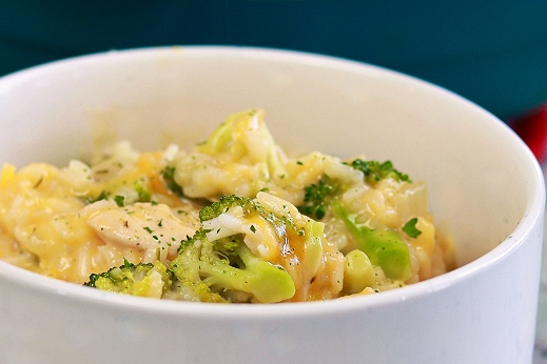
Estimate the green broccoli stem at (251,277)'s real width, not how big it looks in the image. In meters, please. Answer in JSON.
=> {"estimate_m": 0.008}
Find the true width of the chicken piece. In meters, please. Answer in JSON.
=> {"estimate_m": 0.013}
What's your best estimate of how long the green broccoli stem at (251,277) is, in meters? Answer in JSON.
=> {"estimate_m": 0.020}
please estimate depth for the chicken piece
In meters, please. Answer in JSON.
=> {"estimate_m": 0.362}
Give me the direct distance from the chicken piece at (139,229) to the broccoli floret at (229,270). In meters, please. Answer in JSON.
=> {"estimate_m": 0.030}
